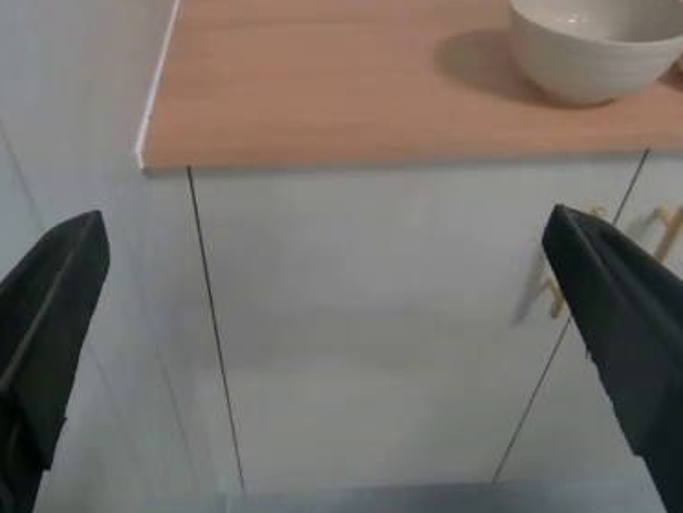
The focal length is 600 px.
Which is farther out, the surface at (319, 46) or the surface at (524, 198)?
The surface at (319, 46).
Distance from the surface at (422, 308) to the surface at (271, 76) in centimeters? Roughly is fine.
26 cm.
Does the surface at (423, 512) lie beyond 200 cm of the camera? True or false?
False.
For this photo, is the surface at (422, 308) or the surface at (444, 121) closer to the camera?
The surface at (444, 121).
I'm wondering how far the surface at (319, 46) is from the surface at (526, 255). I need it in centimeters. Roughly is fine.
28 cm.
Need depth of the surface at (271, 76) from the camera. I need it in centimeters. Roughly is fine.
54 cm.
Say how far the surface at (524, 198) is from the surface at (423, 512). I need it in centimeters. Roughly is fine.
70 cm.
